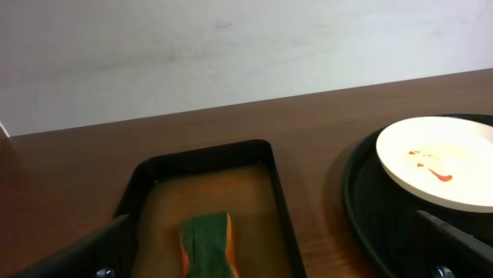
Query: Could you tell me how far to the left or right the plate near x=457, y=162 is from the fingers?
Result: 0.242 meters to the right
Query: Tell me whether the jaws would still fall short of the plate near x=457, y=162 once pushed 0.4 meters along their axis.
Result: no
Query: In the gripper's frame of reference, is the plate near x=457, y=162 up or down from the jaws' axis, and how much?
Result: 0.127 meters down
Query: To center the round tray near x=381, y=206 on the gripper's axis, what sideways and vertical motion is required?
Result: 0.123 meters to the right, 0.146 meters down
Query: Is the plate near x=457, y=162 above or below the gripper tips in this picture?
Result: above
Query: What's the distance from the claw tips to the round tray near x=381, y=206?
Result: approx. 0.261 meters
